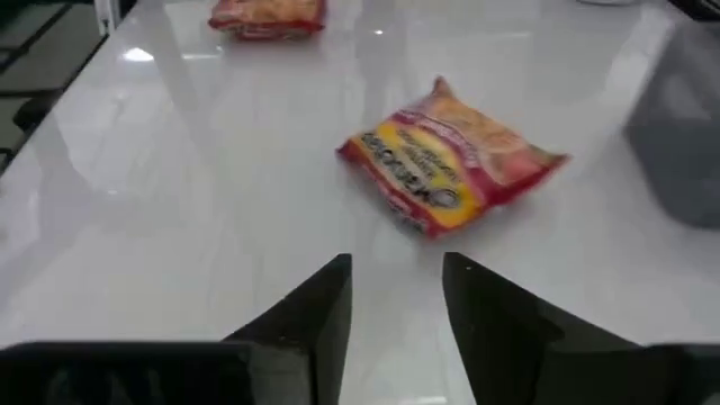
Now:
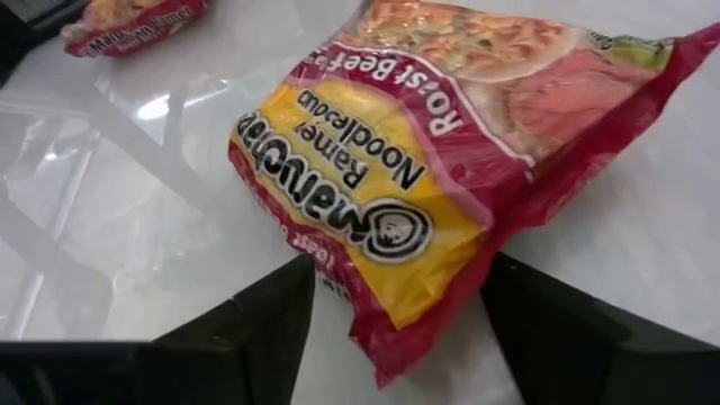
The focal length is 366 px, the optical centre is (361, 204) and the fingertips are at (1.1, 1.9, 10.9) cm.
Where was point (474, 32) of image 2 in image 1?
[485, 128]
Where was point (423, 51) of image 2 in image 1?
[463, 129]
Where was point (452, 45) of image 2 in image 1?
[476, 131]
